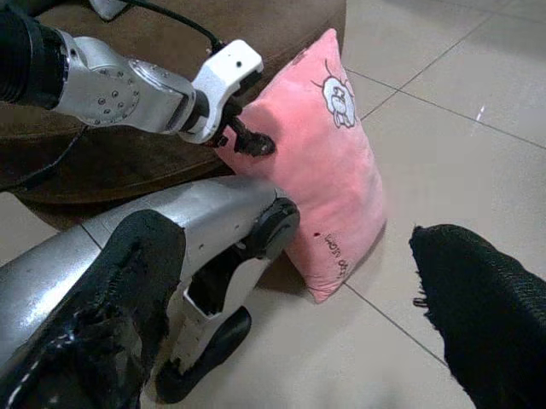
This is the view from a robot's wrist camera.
(1) What's the depth to the pillow at pixel (325, 162), in centimetres?
Solution: approx. 47 cm
(2) For the point at (498, 304) and the point at (260, 361), which is farther from the camera?
Solution: the point at (260, 361)
(3) Compute the depth of the point at (491, 102) in camera coordinates. In centimetres, please.
Solution: approx. 87 cm
(4) I need to know which of the point at (141, 109) and the point at (132, 162) is farther from the camera.
Solution: the point at (132, 162)
(5) whats closer to the camera the point at (194, 246) or the point at (331, 315)
Solution: the point at (194, 246)
(6) What distance is there between the pillow at pixel (325, 162) and the point at (260, 361), in centimetres?
Solution: approx. 36 cm
(7) Roughly how far is the point at (498, 304) from the point at (194, 246) in the actual scene, in centimetres?
Solution: approx. 28 cm
